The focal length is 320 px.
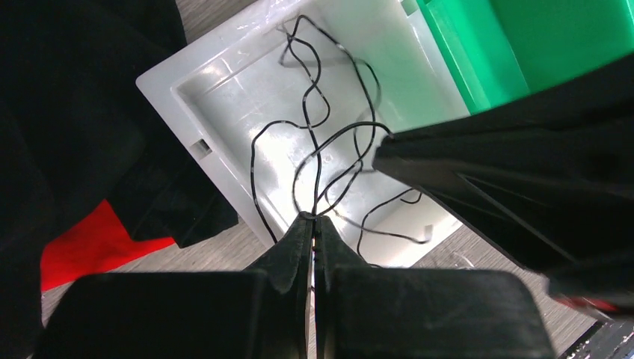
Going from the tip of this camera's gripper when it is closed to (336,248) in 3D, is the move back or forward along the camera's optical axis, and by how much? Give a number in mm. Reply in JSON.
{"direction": "back", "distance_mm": 50}

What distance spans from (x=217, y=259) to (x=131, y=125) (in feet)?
0.340

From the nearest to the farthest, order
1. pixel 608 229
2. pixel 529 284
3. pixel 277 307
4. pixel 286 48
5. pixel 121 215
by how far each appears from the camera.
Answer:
1. pixel 277 307
2. pixel 608 229
3. pixel 121 215
4. pixel 286 48
5. pixel 529 284

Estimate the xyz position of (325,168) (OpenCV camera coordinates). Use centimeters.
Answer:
(0.6, -0.9, 22.5)

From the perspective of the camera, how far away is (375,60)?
21.8cm

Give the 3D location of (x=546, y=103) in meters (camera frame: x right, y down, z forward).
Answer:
(0.070, -0.024, 0.098)

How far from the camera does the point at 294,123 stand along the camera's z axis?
0.214m

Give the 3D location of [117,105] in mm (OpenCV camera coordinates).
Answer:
(-98, -37, 157)

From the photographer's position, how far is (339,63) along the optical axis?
0.215 meters

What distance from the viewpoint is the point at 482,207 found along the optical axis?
0.128 metres

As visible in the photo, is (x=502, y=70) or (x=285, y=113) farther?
(x=502, y=70)

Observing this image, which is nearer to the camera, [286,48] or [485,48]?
[286,48]

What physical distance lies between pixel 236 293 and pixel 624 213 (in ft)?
0.394

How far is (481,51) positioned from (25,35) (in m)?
0.276

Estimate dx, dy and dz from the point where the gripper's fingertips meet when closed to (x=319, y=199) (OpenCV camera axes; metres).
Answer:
(0.004, -0.005, 0.076)

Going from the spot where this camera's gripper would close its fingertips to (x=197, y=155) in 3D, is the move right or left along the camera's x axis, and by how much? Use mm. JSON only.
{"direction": "left", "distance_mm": 47}

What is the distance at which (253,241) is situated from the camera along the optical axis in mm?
224

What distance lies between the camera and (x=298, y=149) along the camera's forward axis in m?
0.217

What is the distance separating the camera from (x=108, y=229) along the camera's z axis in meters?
0.184

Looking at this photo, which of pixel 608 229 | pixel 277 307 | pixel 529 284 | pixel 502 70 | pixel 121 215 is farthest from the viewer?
pixel 529 284

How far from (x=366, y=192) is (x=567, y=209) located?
0.137 metres

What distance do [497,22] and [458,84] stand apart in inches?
4.28

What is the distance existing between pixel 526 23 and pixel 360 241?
205 millimetres

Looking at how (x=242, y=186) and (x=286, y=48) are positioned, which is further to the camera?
(x=286, y=48)

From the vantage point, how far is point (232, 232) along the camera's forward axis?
0.718 ft

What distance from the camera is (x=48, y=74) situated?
0.145m

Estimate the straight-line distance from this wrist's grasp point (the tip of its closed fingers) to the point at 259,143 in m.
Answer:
0.081
